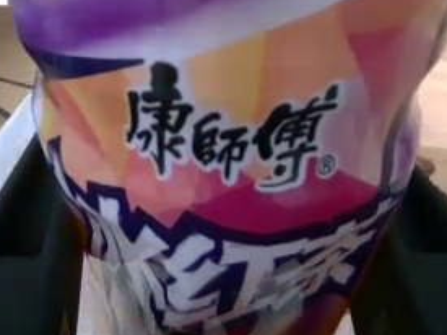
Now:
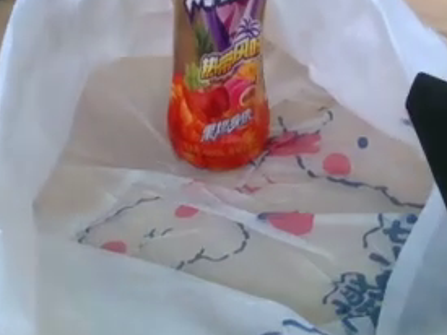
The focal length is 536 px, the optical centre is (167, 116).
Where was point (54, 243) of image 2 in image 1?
out of view
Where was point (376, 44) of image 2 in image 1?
hidden
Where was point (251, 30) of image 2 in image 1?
hidden
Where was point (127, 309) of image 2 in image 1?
out of view
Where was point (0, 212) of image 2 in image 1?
out of view
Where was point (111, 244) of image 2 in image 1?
out of view
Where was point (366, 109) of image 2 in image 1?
hidden
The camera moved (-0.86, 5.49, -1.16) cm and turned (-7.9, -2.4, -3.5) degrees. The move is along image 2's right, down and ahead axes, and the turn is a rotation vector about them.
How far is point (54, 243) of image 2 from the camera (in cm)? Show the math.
Match in image 1: out of view, so can't triangulate
Estimated depth ≈ 26.9 cm
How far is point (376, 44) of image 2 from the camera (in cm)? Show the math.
Match in image 1: hidden, so can't triangulate
Estimated depth ≈ 31.2 cm
